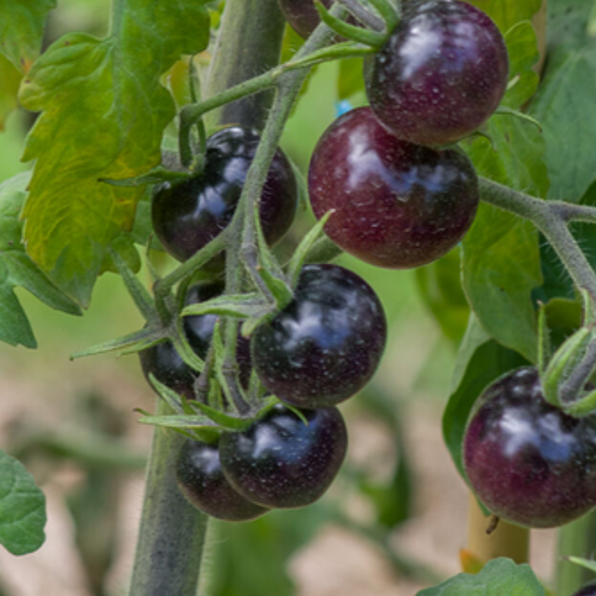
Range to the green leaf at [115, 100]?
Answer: 39.9 centimeters
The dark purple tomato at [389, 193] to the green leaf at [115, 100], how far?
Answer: 5.9 centimeters
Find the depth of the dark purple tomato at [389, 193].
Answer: 38.1 centimeters
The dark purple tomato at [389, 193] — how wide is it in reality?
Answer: 3.1 centimeters
